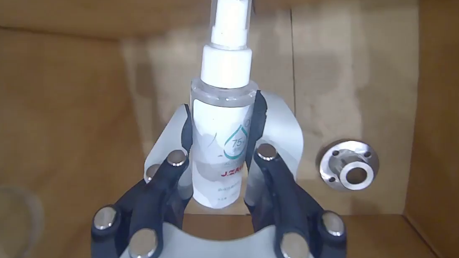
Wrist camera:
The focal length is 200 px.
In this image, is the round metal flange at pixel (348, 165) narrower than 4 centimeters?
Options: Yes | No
No
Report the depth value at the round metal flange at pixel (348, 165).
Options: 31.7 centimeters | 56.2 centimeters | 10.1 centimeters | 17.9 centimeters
17.9 centimeters
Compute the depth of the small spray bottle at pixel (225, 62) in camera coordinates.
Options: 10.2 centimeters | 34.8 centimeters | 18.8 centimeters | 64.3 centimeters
10.2 centimeters
